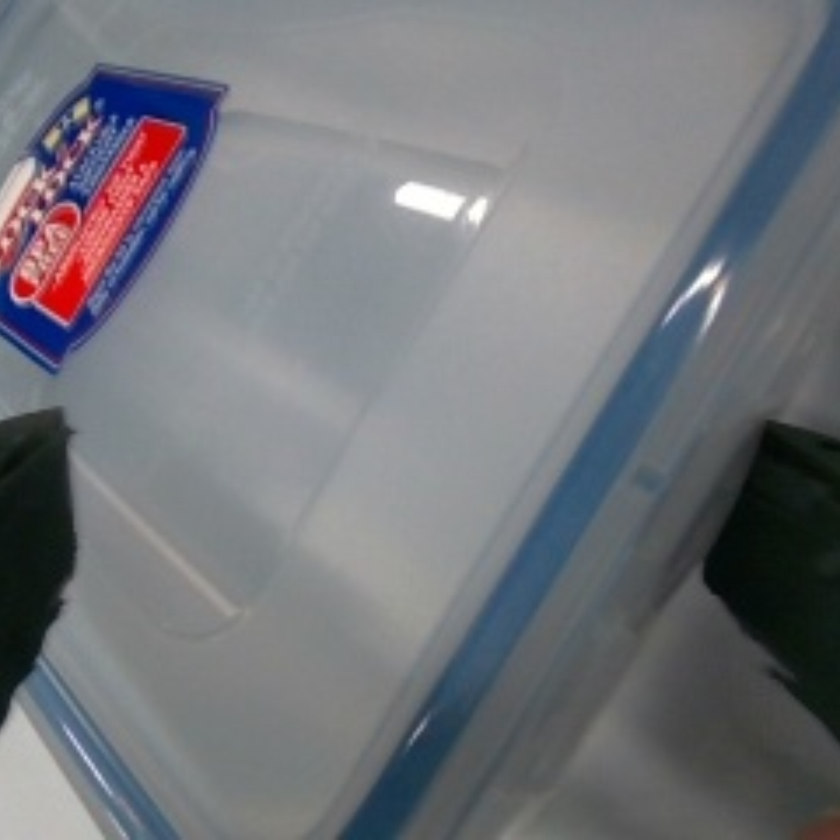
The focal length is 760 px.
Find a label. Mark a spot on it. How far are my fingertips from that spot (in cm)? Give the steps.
Where the fingertips would meet: pixel (373, 463), depth ≈ 11.2 cm
Label: pixel (99, 180), depth ≈ 13.0 cm
Ahead = object depth − fingertip depth = 13.0 − 11.2 = 1.8 cm
Right of the fingertips ≈ -4.6 cm
Down from the fingertips ≈ -4.8 cm
Distance = √(ahead² + right² + down²) = √(1.8² + (-4.6)² + (-4.8)²) = 6.9 cm
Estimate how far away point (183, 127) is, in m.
0.12
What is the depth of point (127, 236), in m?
0.12
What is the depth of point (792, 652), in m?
0.07
